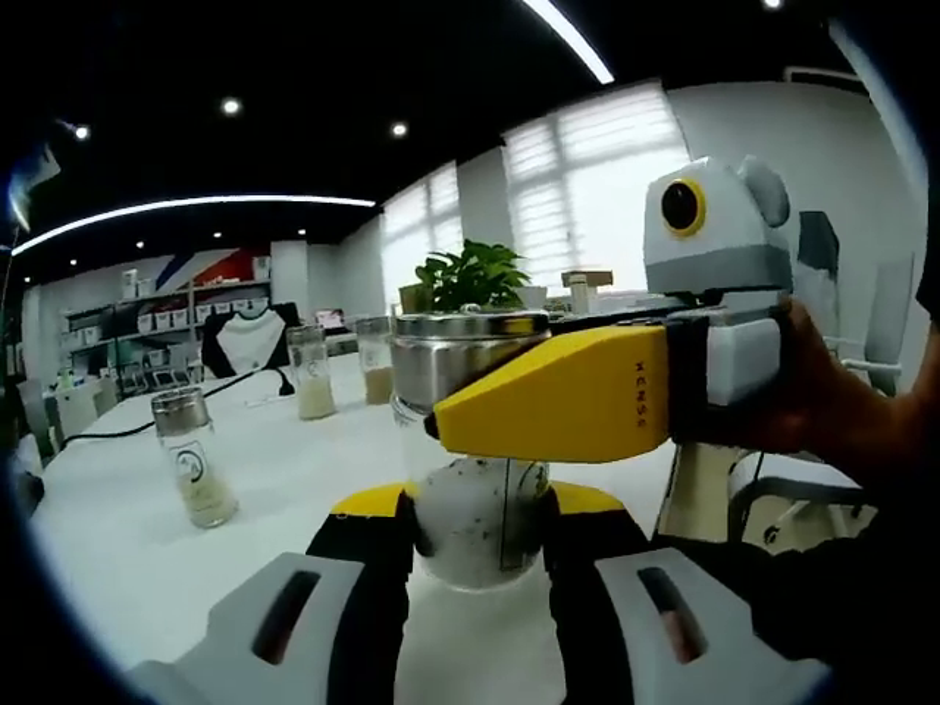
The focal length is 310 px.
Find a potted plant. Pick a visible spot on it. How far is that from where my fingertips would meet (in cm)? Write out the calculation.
Where the fingertips would meet: pixel (473, 468), depth ≈ 12.4 cm
Potted plant: pixel (481, 275), depth ≈ 93.7 cm
Forward = object depth − fingertip depth = 93.7 − 12.4 = 81.3 cm
Right of the fingertips ≈ 0.6 cm
Down from the fingertips ≈ -27.9 cm
Distance = √(forward² + right² + down²) = √(81.3² + 0.6² + (-27.9)²) = 86.0 cm
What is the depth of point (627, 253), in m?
2.066
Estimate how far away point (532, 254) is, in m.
2.612
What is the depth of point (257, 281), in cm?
384.6
